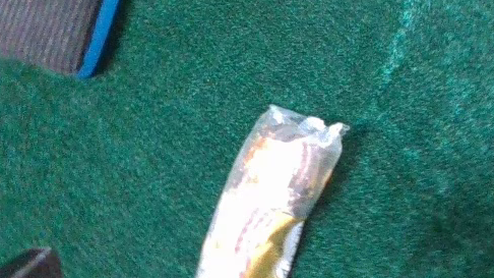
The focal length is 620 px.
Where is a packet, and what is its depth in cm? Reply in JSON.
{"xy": [262, 251], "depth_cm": 26.8}
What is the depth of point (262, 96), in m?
0.311
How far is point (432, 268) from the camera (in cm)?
29.6
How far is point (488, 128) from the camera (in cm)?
29.8
